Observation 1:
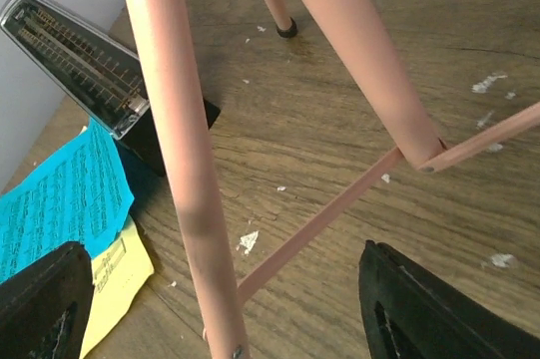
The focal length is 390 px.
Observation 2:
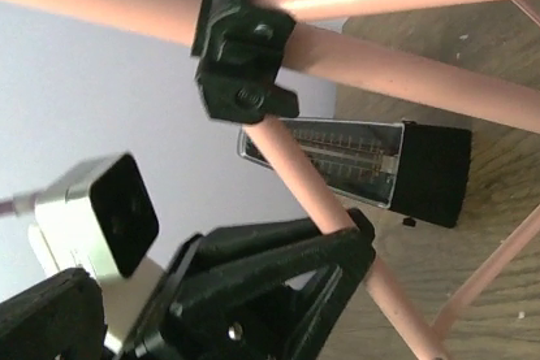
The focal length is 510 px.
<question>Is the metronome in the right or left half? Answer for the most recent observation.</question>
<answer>right</answer>
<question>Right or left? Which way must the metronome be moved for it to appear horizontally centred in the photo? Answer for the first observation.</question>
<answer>right</answer>
